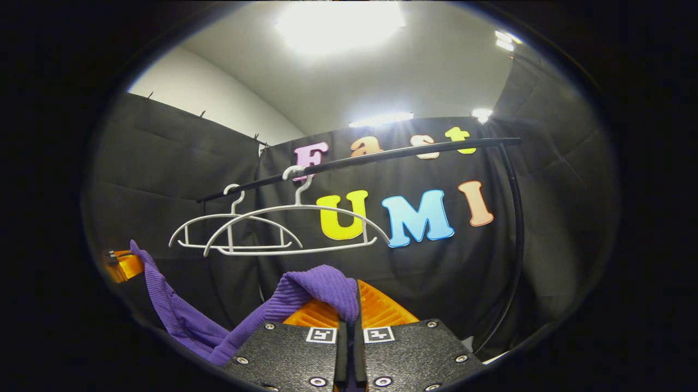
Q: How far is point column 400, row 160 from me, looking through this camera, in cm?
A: 105.0 centimeters
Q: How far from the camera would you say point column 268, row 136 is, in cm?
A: 191.0 centimeters
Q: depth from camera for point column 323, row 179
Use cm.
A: 116.1 centimeters
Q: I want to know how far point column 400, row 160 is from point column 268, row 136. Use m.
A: 1.726 meters
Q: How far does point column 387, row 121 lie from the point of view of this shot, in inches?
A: 47.6 inches
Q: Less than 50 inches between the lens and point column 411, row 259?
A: Yep
